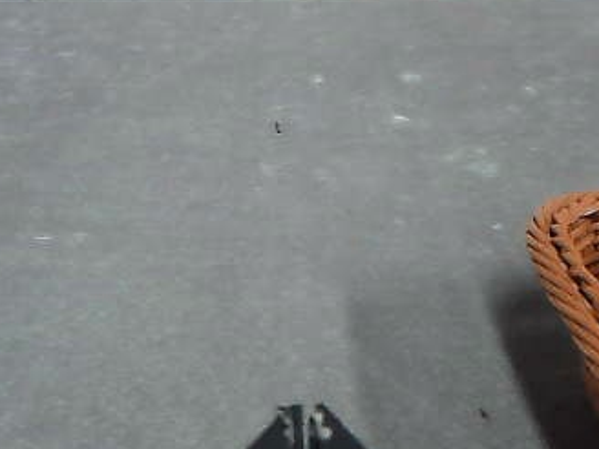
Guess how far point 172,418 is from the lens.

29.4 cm.

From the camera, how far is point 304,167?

46.5 cm.

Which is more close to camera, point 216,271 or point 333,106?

Point 216,271.

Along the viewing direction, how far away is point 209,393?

30.5 cm.

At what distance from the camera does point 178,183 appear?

44.7 cm.

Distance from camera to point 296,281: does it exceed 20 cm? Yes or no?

Yes.

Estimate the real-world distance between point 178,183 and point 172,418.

17.9 cm.

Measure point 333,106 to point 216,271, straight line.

20.0 cm.

